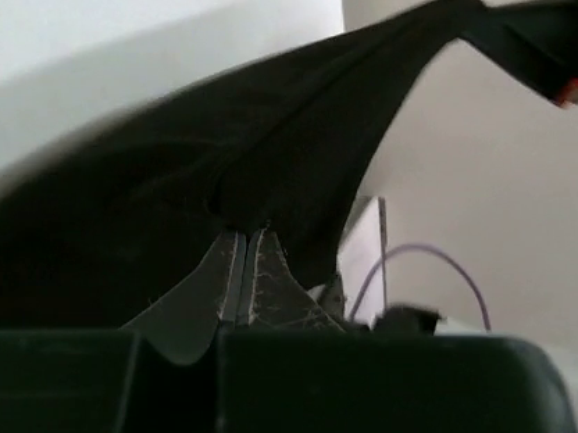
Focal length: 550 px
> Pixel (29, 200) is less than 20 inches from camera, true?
yes
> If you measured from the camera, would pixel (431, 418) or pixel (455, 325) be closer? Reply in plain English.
Pretty sure it's pixel (431, 418).
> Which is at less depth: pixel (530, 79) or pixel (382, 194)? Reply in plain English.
Pixel (530, 79) is closer.
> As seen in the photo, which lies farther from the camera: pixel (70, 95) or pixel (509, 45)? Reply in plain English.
pixel (509, 45)
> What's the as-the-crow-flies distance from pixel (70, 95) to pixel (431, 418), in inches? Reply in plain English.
Roughly 12.4 inches.
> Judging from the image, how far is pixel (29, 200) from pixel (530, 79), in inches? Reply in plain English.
I'd say 13.0 inches.
